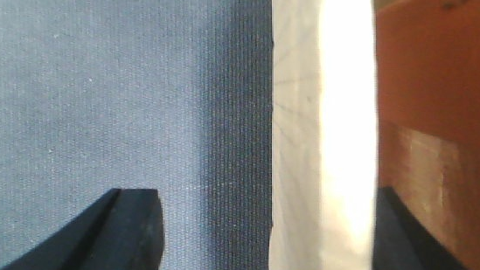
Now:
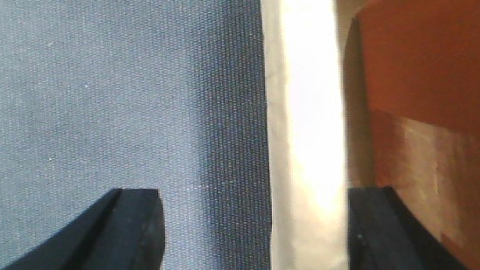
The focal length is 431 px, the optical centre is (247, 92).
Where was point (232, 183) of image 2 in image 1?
[231, 185]
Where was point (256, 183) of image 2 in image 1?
[255, 186]
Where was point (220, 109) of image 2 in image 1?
[224, 110]
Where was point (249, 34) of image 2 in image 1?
[256, 37]
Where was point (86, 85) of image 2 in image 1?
[90, 79]
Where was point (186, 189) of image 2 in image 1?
[185, 188]
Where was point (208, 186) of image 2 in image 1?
[207, 186]
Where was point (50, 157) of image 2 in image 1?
[49, 150]
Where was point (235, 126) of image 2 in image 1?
[237, 128]
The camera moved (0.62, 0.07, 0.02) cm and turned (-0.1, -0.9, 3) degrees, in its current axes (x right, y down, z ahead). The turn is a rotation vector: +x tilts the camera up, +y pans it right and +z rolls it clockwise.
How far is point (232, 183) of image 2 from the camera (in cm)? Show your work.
Match in image 1: (231, 185)
Lens distortion: small
Corrected for the turn = (231, 185) rotated by (0.1, 0.9, -3) degrees = (243, 185)
Parallax in x = 243 - 232 = 11 px
Pixels from centre = 243 - 247 = -4 px
Depth = (focal length * move right - pixels from centre * move ahead) / parallax = (431 * 0.62 - (-4) * 0.02) / 11 = (267.22 - (-0.08)) / 11 = 267.3 / 11 = 24.3 cm
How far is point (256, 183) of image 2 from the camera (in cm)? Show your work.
Match in image 1: (255, 186)
Lens distortion: small
Corrected for the turn = (255, 186) rotated by (0.1, 0.9, -3) degrees = (267, 185)
Parallax in x = 267 - 256 = 11 px
Pixels from centre = 267 - 247 = 20 px
Depth = (focal length * move right - pixels from centre * move ahead) / parallax = (431 * 0.62 - 20 * 0.02) / 11 = (267.22 - 0.4) / 11 = 266.82 / 11 = 24.3 cm
